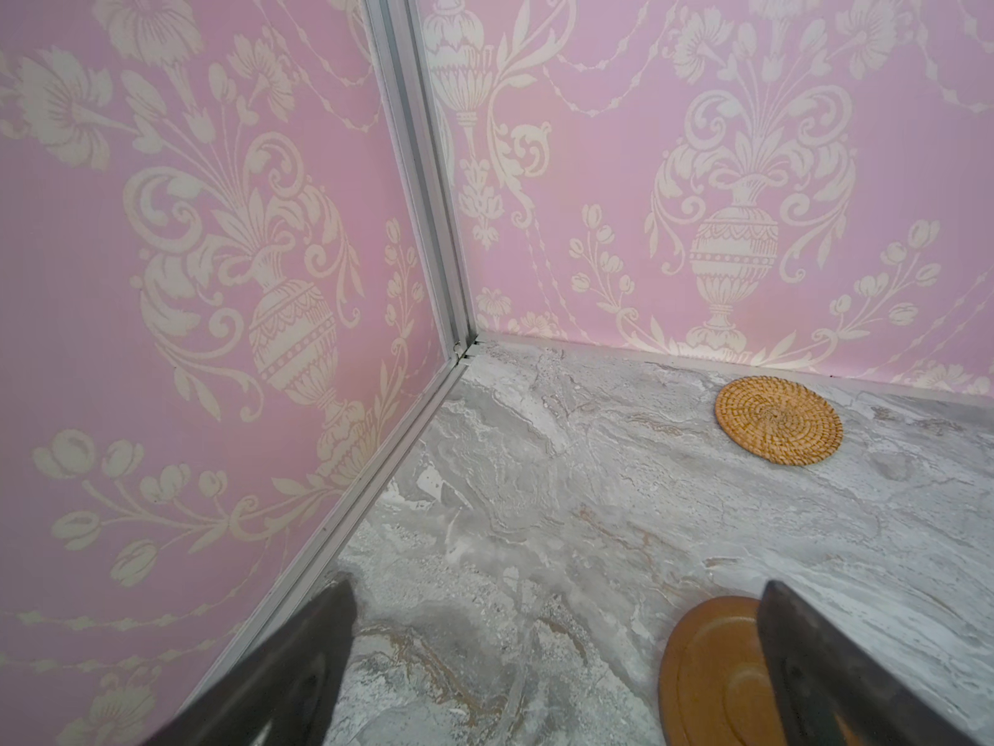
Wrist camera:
**Compared with the jaws, is the brown coaster located at (711, 671) on the left or the right? Answer in JSON.**
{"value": "right"}

**Would moving the gripper 5.9 cm in its pointing direction leave it still before the brown coaster located at (711, 671)? Answer in JSON.**
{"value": true}

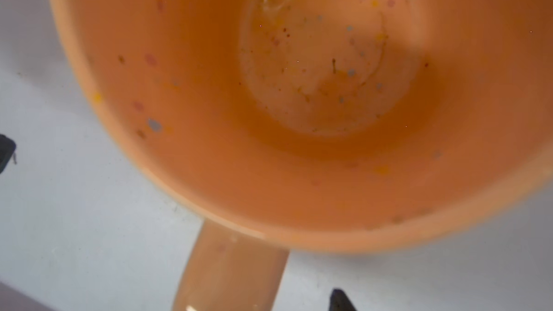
**Compared with the jaws, is the peach mug located at (298, 53) on the left or the right? Answer in JSON.**
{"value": "right"}

**Would moving the gripper 9 cm in its pointing direction leave it still before the peach mug located at (298, 53)? Answer in JSON.**
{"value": false}

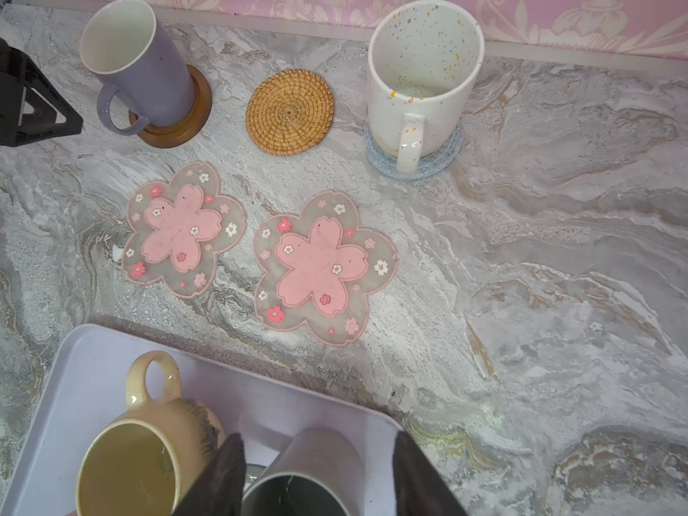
**Compared with the jaws, is the tray located at (70, 386) on the left or the right? Answer in JSON.**
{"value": "left"}

**Would moving the gripper 20 cm in its pointing direction leave it still before the dark wooden coaster located at (196, 121)? Answer in JSON.**
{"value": true}

